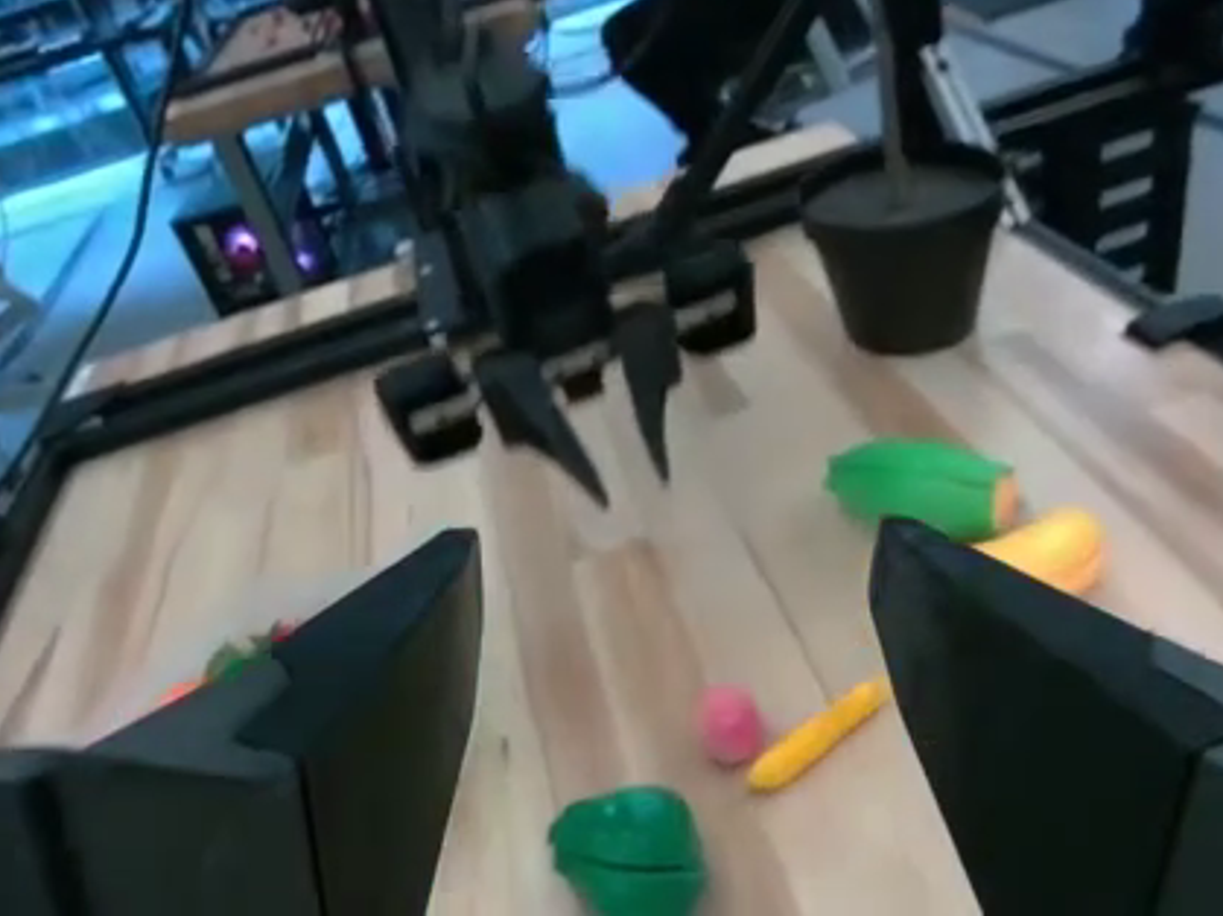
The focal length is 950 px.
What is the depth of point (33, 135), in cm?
392.3
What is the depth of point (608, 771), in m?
0.395
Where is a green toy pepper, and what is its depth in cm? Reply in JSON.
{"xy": [623, 832], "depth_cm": 32.5}
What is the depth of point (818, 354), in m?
0.611
